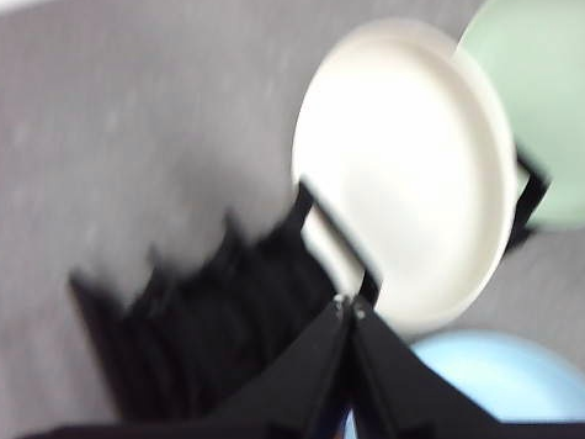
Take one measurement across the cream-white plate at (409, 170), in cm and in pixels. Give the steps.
Real size ≈ 18.9 cm
Opposite edges: (334, 45), (488, 279)
Apparent size = √((488 - 334)² + (279 - 45)²) = 280 px
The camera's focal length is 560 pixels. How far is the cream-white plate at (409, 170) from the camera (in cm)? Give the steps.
Depth = focal length × real size / apparent size = 560 × 18.9 / 280 = 37.8 cm
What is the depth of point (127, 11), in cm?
63.5
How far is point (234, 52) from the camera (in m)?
0.606
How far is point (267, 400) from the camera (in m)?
0.085
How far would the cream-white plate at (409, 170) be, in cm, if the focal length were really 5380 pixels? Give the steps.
Depth = focal length × real size / apparent size = 5380 × 18.9 / 280 = 363.1 cm
